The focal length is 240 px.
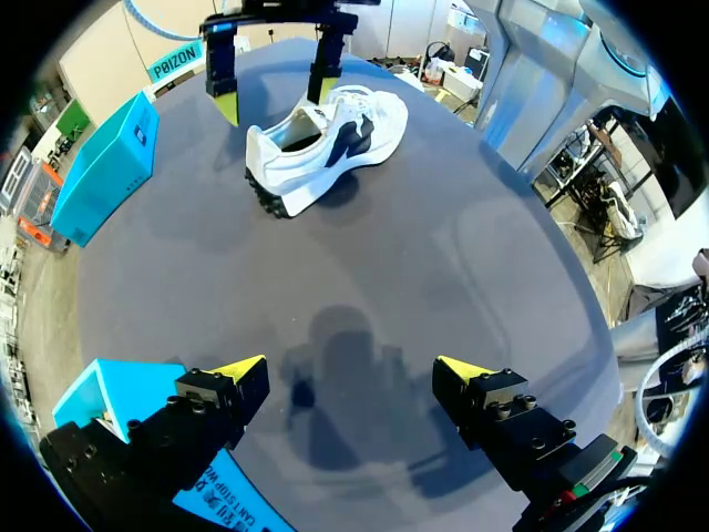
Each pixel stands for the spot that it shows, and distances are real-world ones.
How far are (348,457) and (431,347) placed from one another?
0.530ft

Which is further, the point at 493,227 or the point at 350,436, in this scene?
the point at 493,227

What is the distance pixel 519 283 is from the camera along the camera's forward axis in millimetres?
274

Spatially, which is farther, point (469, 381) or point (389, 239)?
point (389, 239)

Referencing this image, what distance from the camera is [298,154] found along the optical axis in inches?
9.03

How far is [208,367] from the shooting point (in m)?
0.232

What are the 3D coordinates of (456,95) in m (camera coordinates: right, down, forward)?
(1.039, -1.748, 1.672)

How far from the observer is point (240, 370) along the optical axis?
0.086 m

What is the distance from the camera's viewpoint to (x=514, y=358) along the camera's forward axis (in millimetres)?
241

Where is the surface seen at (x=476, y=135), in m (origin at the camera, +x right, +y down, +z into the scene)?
(0.256, -0.280, 0.374)

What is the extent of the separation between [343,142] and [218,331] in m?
0.280

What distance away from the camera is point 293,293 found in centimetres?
26.6

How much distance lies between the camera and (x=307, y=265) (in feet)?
0.909

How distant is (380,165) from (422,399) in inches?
12.79

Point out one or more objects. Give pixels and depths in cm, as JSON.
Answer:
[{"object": "white shoe", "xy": [320, 145], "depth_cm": 23.6}]

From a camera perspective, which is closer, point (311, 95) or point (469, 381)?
point (469, 381)

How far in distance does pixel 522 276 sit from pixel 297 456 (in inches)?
14.98

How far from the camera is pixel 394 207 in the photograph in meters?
0.306
